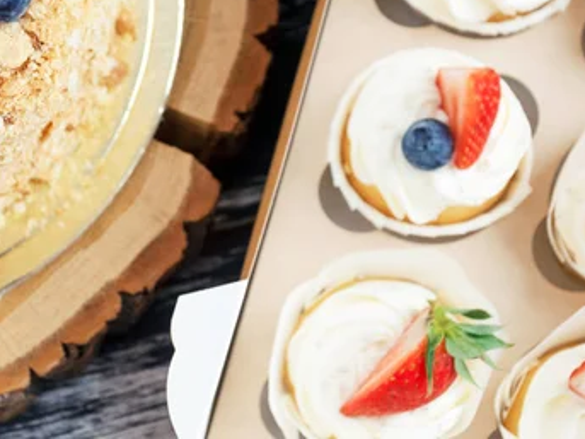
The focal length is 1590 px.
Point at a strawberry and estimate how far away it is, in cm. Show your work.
Location: (413, 368)
Endpoints: (348, 415), (488, 316)
Size in the image = √((488 - 348)² + (415 - 316)²) = 171 px
True size ≈ 5.6 cm
Distance from the camera = focal length · true size / size in the image = 1590 · 5.6 / 171 = 52.1 cm
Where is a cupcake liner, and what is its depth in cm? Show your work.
Location: (406, 226)
Endpoints: (328, 147), (505, 216)
Size in the image = √((505 - 328)² + (216 - 147)²) = 190 px
True size ≈ 6.5 cm
Distance from the camera = focal length · true size / size in the image = 1590 · 6.5 / 190 = 54.4 cm
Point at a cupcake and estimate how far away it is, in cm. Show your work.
Location: (430, 144)
Endpoints: (331, 128), (531, 159)
Size in the image = √((531 - 331)² + (159 - 128)²) = 202 px
True size ≈ 6.8 cm
Distance from the camera = focal length · true size / size in the image = 1590 · 6.8 / 202 = 53.5 cm
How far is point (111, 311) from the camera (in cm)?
55.3
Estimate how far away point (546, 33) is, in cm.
56.4
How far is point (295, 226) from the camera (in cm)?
55.2
